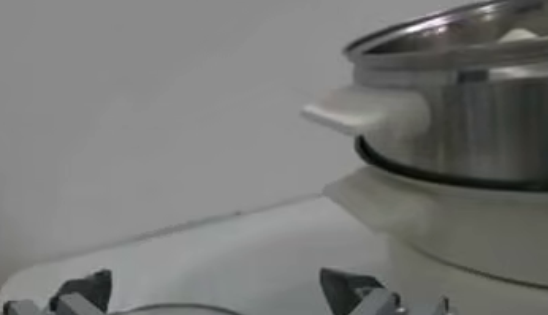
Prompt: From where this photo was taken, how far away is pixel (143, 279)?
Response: I'd estimate 22.9 inches.

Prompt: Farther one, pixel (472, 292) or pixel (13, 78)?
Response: It would be pixel (13, 78).

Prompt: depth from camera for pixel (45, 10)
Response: 23.9 inches from the camera.

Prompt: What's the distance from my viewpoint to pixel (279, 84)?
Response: That's 27.0 inches.

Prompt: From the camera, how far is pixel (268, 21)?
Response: 26.1 inches, roughly.

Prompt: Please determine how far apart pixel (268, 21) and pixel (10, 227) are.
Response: Just about 17.4 inches.

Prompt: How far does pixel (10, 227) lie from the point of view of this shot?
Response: 26.2 inches from the camera.

